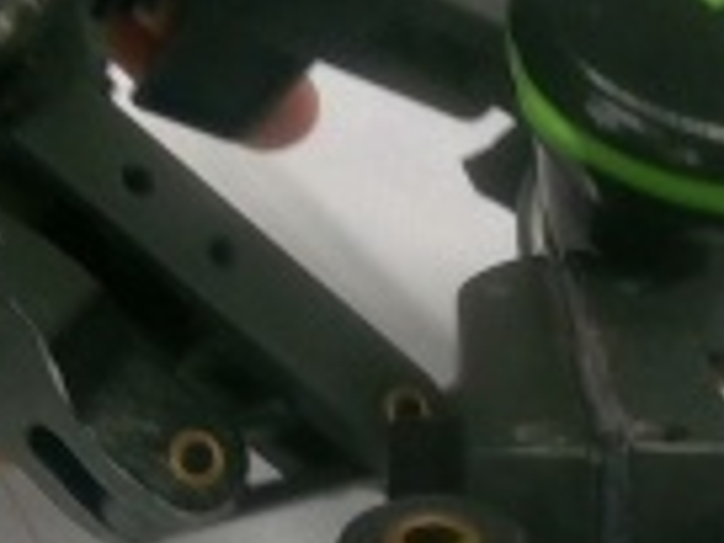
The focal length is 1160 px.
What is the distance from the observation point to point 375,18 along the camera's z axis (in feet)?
0.41

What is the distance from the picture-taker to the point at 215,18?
0.13 meters

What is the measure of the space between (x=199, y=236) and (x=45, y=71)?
1.6 cm

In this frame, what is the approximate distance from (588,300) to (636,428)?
18mm

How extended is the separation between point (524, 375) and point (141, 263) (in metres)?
0.03

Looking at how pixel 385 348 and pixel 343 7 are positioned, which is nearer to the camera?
pixel 385 348

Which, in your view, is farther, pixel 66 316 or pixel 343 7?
pixel 343 7

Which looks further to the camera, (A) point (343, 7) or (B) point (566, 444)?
(A) point (343, 7)

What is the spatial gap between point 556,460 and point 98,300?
0.04 metres

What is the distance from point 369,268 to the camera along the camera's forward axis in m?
0.22

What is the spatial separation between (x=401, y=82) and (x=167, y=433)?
0.223 feet

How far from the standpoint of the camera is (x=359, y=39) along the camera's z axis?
5.09 inches

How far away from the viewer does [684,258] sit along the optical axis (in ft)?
0.32

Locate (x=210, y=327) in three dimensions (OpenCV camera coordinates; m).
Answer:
(-0.011, 0.004, 0.089)

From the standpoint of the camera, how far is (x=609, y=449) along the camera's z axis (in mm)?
87

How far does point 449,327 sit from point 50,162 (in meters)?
0.13

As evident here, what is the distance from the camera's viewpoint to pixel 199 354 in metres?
0.09

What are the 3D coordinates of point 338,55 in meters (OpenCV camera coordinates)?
(-0.002, -0.025, 0.134)

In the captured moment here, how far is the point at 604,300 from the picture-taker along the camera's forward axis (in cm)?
10.4

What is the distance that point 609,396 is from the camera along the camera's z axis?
92mm

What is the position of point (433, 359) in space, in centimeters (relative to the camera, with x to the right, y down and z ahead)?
(1.3, 1.5, 20.3)
